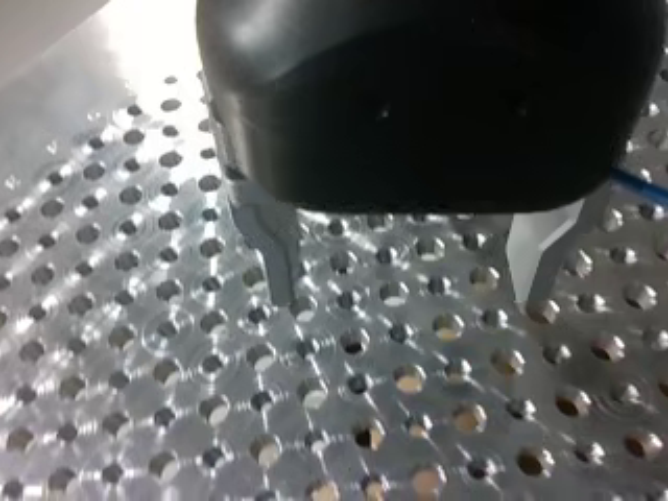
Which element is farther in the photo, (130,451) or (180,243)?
(180,243)

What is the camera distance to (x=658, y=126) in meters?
0.21

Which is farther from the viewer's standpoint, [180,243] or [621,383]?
[180,243]

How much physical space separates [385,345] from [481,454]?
0.04 m

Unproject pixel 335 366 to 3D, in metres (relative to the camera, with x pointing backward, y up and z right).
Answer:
(-0.184, -0.034, 0.000)

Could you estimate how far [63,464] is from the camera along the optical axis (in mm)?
179

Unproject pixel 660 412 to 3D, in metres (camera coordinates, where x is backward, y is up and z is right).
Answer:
(-0.165, -0.043, 0.087)

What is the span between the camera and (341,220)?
0.21 metres

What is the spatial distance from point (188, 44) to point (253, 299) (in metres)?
0.13

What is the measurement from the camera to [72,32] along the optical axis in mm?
282

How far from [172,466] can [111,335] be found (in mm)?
48

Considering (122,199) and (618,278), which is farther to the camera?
(122,199)

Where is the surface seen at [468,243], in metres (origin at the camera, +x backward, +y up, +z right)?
(-0.201, 0.002, 0.043)

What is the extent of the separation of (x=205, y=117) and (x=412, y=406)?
0.14m

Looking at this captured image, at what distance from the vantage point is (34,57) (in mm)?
277

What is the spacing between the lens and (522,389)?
173 mm

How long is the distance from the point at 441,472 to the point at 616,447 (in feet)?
0.15

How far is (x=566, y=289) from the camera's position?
187 mm

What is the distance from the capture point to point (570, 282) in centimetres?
18.8

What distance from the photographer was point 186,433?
17.9 centimetres

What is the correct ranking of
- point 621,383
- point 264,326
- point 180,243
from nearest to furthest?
point 621,383, point 264,326, point 180,243

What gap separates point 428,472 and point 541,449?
0.100ft

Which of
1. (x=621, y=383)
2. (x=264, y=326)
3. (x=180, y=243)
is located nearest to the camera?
(x=621, y=383)
